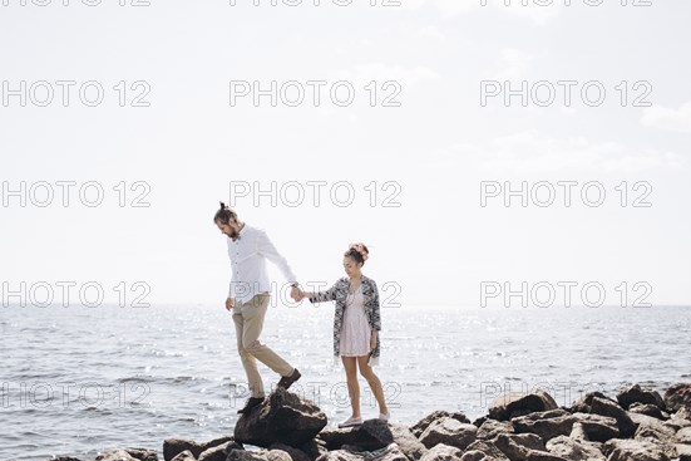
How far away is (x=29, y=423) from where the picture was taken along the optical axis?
1851 centimetres

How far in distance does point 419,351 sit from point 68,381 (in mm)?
25543

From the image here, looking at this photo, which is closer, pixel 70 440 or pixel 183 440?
pixel 183 440

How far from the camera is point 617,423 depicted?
11.2 m

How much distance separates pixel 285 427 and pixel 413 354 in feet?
117

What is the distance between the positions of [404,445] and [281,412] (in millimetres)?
1566

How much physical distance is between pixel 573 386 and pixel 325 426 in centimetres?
1770

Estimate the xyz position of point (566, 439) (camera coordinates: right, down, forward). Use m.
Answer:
(2.67, 2.52, 9.03)

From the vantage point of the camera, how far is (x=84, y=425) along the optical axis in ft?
60.1

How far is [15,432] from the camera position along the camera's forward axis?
17.4 metres

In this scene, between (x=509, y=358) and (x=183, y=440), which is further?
(x=509, y=358)

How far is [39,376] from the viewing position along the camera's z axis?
2873 centimetres

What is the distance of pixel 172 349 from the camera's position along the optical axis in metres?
46.0

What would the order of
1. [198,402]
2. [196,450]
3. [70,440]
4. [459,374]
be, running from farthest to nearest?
[459,374] > [198,402] > [70,440] > [196,450]

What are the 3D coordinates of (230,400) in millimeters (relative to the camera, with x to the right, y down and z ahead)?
(-3470, 5096, 22545)

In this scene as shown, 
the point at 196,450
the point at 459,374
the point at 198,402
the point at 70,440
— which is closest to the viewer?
the point at 196,450

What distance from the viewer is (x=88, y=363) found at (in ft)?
114

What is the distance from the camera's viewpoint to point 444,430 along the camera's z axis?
941 cm

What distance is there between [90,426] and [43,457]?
335cm

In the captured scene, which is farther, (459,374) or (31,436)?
(459,374)

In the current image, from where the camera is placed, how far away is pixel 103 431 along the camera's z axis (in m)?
17.6

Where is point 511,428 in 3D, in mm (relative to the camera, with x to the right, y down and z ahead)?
(2456, 2941, 11079)

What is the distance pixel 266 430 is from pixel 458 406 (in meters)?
12.9
